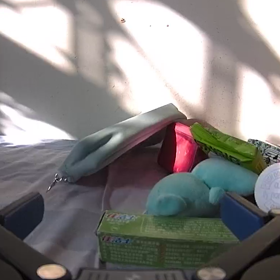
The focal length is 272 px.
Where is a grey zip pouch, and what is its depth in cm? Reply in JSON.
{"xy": [116, 141], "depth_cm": 32.6}
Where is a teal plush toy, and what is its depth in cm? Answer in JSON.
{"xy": [189, 196], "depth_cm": 23.6}
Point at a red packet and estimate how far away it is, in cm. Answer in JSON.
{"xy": [180, 152], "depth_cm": 37.1}
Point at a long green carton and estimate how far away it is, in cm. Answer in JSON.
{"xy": [163, 239], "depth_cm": 20.5}
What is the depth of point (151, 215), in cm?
23.2
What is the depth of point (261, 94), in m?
0.477
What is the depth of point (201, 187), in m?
0.244
